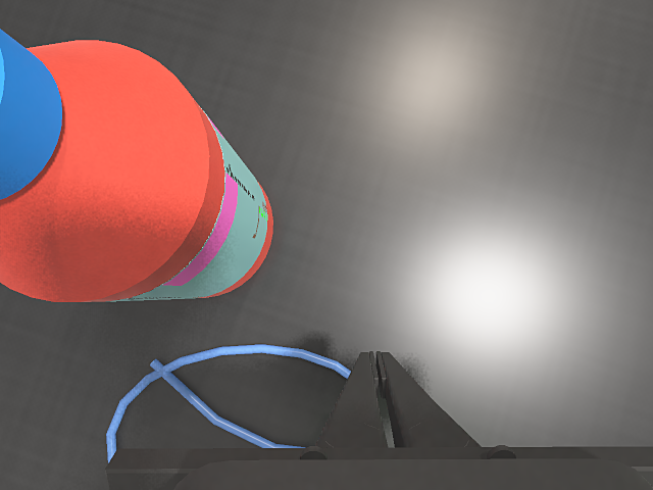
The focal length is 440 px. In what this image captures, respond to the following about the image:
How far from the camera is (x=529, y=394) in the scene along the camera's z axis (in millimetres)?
184

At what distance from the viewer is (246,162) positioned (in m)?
0.200

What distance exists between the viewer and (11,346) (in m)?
0.195

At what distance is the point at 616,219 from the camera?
191mm

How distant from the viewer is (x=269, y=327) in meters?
0.191

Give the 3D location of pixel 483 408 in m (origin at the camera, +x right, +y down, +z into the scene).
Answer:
(0.066, 0.069, 0.184)

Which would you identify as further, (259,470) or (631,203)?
(631,203)

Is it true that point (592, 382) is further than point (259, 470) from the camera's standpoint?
Yes

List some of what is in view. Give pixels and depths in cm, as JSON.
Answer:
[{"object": "bottle", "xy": [117, 181], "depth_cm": 8.7}]

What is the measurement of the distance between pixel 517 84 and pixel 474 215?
0.210 feet

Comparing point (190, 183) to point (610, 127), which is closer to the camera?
point (190, 183)

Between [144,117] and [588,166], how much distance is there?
185 mm

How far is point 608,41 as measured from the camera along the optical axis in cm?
19.9

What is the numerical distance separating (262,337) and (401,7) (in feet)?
0.540

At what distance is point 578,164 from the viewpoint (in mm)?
194

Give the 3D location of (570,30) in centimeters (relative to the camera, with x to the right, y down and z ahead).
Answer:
(11.2, -9.8, 20.1)

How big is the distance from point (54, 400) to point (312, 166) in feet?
0.502

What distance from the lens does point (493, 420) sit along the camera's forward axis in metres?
0.184
